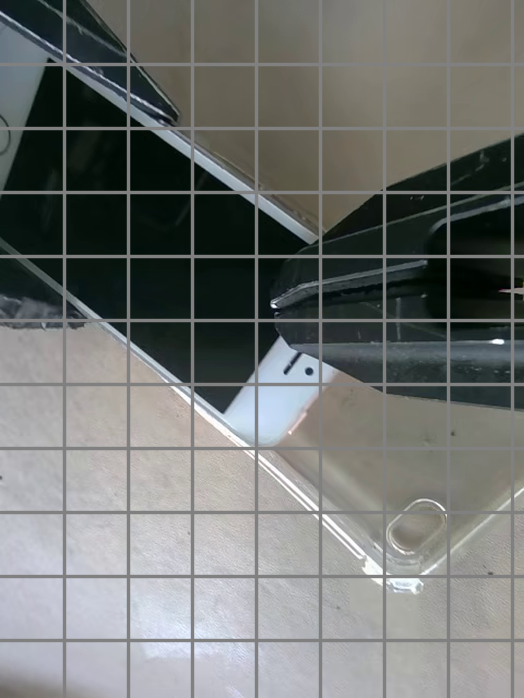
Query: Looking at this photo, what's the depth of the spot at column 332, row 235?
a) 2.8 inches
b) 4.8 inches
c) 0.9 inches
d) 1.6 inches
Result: a
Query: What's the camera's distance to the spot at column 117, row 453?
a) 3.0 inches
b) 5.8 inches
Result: b
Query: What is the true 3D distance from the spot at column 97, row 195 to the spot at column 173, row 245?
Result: 0.9 inches
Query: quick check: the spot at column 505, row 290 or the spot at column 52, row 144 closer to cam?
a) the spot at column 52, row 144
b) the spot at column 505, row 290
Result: b
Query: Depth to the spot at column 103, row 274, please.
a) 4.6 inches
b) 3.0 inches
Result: a
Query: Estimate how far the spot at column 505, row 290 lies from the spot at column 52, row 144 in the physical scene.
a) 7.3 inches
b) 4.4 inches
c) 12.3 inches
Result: b
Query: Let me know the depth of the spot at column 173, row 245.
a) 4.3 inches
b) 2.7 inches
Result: a
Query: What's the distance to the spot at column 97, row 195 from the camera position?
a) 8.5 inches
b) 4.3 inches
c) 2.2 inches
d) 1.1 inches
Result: b
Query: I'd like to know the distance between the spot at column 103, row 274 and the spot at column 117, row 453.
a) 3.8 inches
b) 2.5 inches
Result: b
